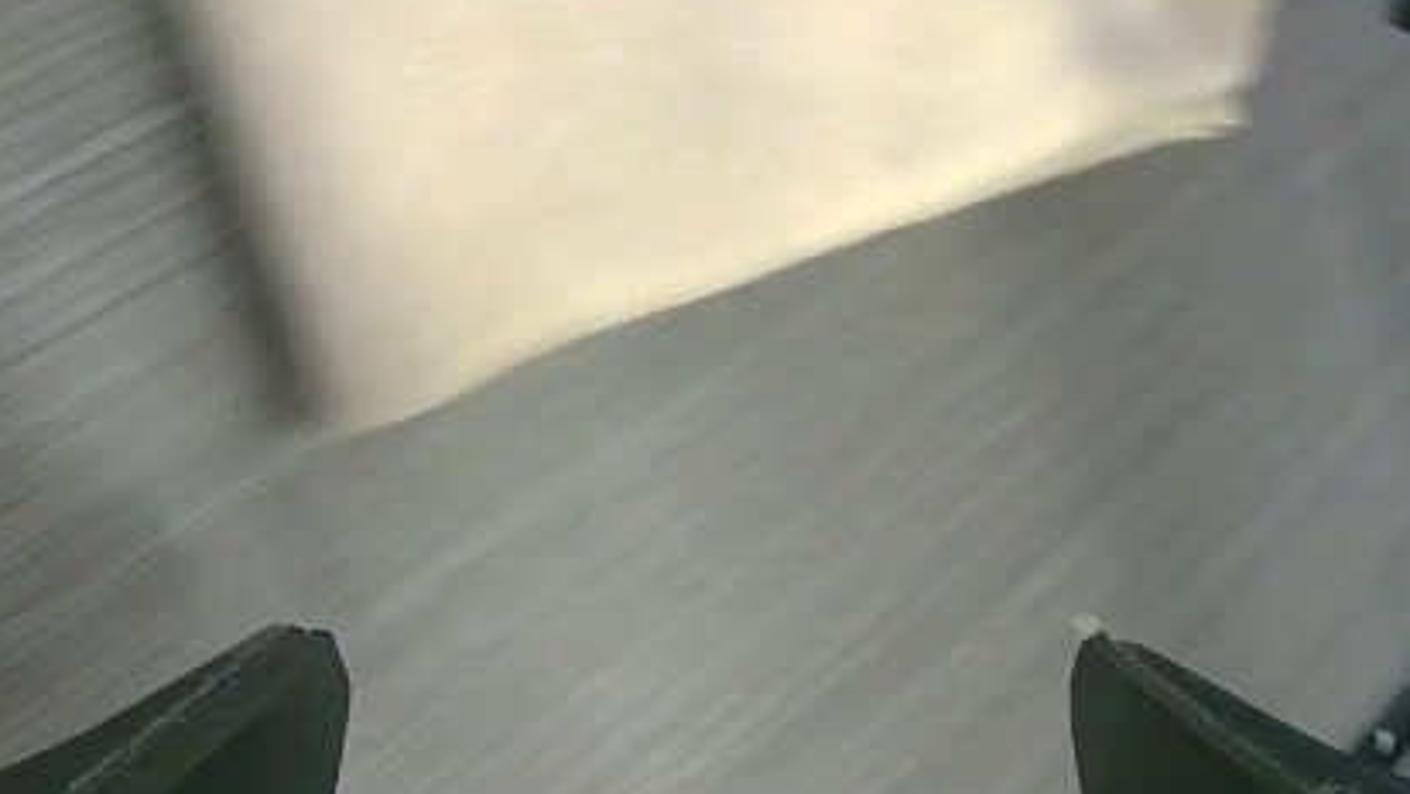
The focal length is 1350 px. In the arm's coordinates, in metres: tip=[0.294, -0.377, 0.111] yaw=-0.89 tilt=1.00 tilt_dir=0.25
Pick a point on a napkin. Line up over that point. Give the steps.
Napkin: at (631, 25)
Where the gripper would land: (406, 617)
Error right in the image ≈ 0.034 m
Error up in the image ≈ 0.100 m
Image right, in the arm's axes = (cos(yaw), sin(yaw)) = (cos(-0.89), sin(-0.89)) = (0.629, -0.777)
Image up, in the arm's axes = (-sin(yaw), cos(yaw)) = (0.777, 0.629)
Move = error right · image right + error up · image up = 0.034 · (0.629, -0.777) + 0.100 · (0.777, 0.629) = (0.099, 0.036) m
Goal = tip + move = (0.294, -0.377) + (0.099, 0.036) = (0.393, -0.341) m
Distance to move = √(0.099² + 0.036²) = 0.105 m
Lined up before the move (within 0.02 m)? 0.105 ≥ 0.02, so no
